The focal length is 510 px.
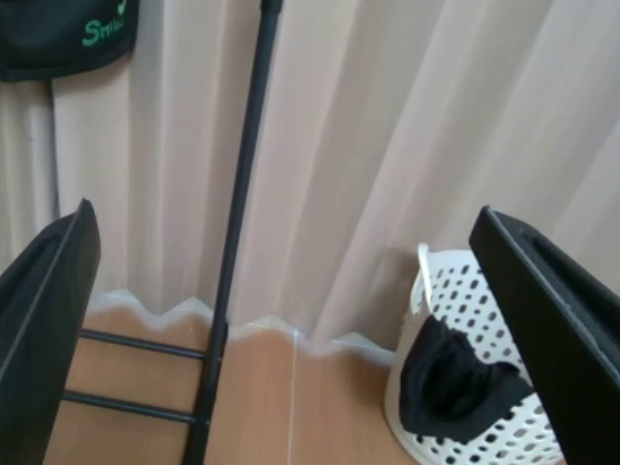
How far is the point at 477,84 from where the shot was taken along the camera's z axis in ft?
2.960

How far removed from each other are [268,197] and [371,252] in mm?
252

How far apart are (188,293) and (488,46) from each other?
79.5 cm

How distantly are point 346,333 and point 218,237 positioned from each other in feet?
1.292

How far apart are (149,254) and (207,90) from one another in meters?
0.372

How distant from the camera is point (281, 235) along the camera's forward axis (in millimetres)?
1099

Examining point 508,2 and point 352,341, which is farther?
point 352,341

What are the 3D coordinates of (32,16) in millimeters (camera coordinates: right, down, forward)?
(-382, -299, 669)

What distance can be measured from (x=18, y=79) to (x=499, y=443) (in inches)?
38.02

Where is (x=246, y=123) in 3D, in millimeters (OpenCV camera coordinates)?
(-88, -150, 707)

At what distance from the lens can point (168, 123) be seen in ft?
2.950

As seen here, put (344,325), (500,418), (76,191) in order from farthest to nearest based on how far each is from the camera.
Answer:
(344,325)
(76,191)
(500,418)

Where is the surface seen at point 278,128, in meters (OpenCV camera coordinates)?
(-0.058, -0.185, 0.919)

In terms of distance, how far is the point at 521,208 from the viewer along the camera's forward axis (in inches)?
40.99

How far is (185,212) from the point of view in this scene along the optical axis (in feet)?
3.419

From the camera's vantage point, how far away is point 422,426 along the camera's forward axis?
81.4 cm

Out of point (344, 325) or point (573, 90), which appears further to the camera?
point (344, 325)

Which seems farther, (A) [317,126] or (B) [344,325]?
(B) [344,325]

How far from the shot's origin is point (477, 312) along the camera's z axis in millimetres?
1180

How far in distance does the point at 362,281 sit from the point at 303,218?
19.3 centimetres

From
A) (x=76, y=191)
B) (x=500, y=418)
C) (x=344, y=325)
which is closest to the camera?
(x=500, y=418)

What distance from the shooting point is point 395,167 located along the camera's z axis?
967 mm

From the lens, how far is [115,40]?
0.785 metres
